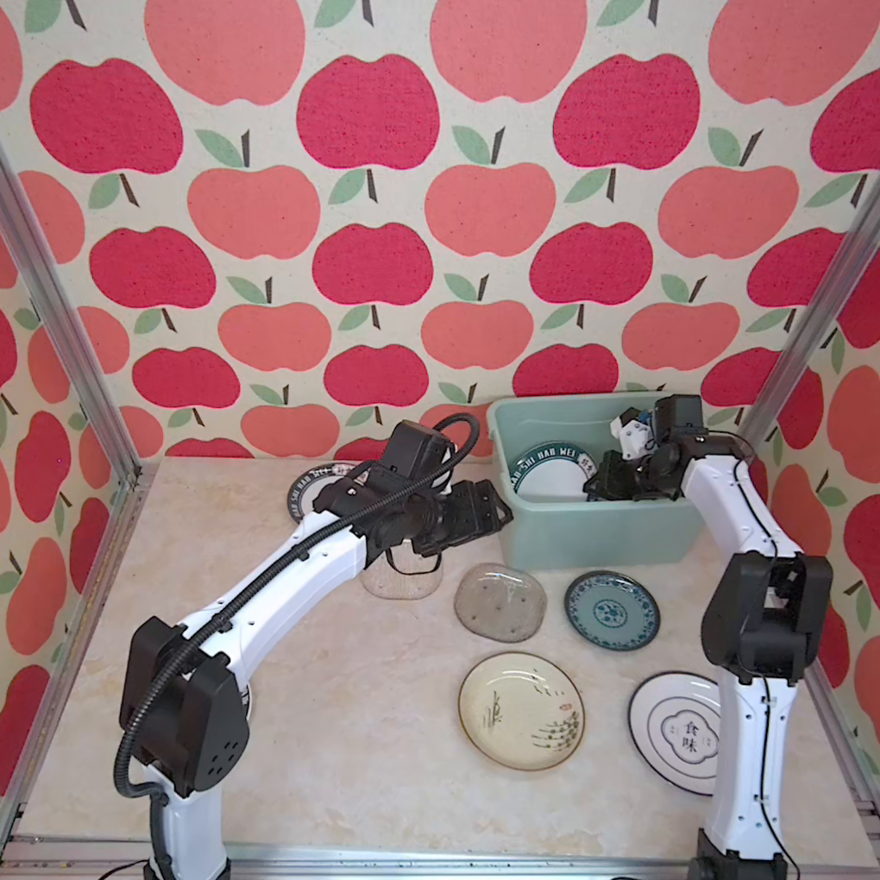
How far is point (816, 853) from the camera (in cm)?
79.9
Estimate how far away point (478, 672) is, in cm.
93.5
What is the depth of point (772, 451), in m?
1.156
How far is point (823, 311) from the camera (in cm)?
98.0
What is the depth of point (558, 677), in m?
0.928
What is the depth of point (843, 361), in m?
0.969
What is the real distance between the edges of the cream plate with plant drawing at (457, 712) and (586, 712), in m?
0.183
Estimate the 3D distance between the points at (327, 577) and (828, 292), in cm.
91.3
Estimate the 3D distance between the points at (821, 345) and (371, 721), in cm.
92.5
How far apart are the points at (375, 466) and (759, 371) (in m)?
0.817
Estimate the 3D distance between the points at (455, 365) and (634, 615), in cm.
52.0
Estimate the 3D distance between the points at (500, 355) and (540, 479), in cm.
22.5
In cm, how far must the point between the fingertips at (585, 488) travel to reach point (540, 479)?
8.8
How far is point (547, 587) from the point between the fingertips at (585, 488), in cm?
17.6
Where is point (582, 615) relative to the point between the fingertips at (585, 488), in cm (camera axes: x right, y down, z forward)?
-1.3, 20.6, -2.8
